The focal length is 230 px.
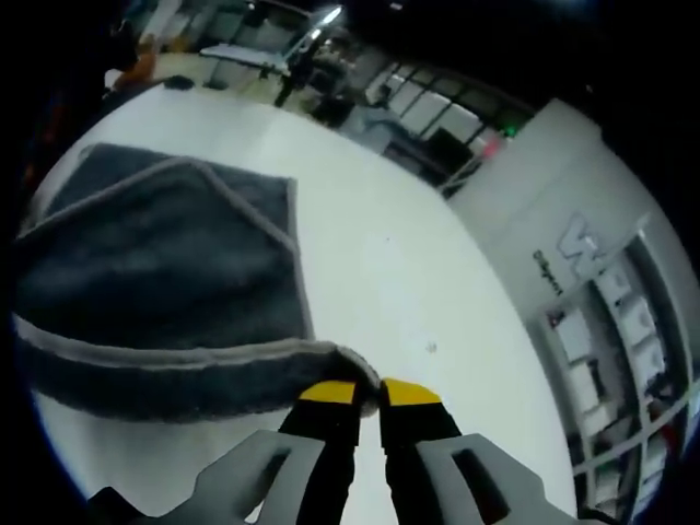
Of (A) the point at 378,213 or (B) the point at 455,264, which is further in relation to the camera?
(B) the point at 455,264

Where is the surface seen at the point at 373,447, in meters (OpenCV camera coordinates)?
(0.008, 0.151, 0.159)

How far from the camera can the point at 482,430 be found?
243 millimetres

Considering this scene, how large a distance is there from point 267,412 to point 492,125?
170.20 inches

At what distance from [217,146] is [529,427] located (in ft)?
2.619

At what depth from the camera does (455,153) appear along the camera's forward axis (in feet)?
10.310

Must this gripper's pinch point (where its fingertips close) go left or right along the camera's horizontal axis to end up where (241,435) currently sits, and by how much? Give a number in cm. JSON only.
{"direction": "left", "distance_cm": 9.1}

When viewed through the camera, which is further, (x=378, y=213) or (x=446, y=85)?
(x=446, y=85)

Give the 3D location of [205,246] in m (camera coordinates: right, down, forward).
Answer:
(-0.131, -0.021, 0.158)

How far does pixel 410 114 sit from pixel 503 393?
17.640 ft

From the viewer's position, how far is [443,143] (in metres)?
3.315

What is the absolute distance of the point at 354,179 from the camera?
0.481 metres

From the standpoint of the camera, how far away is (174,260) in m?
0.135

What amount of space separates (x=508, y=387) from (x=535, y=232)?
2.315 m

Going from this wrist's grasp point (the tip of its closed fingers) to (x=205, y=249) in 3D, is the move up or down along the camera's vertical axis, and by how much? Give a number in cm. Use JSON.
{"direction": "up", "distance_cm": 7.4}

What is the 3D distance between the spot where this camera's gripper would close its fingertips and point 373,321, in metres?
0.129

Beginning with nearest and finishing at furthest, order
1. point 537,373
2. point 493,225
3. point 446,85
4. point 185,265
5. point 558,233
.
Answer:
point 185,265
point 537,373
point 558,233
point 493,225
point 446,85

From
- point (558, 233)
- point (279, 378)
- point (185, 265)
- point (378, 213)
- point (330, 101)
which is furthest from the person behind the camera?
point (330, 101)

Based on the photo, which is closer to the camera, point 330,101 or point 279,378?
point 279,378

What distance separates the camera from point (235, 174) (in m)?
0.243

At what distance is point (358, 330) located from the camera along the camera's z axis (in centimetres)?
23.4

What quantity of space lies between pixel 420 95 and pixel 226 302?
18.546ft

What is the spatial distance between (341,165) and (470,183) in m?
2.506

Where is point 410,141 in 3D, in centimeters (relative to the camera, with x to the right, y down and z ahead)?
(49.5, -139.3, 215.5)

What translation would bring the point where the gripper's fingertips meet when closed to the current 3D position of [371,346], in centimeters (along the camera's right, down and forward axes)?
(-0.4, 2.1, 10.5)

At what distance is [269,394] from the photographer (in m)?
0.111

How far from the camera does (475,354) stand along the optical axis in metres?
0.348
